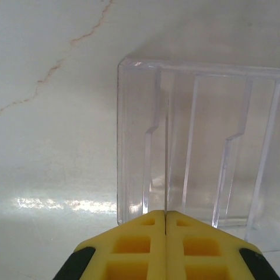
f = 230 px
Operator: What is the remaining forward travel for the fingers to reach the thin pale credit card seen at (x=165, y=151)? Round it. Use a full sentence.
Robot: The gripper's remaining advance to be level with the thin pale credit card seen at (x=165, y=151) is 5 cm.
